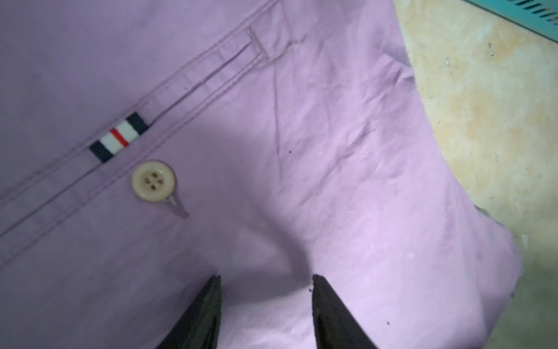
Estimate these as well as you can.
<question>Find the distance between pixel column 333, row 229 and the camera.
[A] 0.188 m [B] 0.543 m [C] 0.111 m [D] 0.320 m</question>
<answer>[C]</answer>
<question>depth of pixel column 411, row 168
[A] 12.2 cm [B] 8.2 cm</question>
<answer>[A]</answer>
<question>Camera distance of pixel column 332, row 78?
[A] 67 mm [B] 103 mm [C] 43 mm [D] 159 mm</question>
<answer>[B]</answer>
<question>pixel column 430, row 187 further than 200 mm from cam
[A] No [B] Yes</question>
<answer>[A]</answer>
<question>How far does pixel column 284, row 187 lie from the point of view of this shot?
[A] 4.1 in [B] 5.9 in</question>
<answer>[A]</answer>
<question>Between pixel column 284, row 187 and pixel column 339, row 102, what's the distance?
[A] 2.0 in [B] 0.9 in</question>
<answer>[A]</answer>
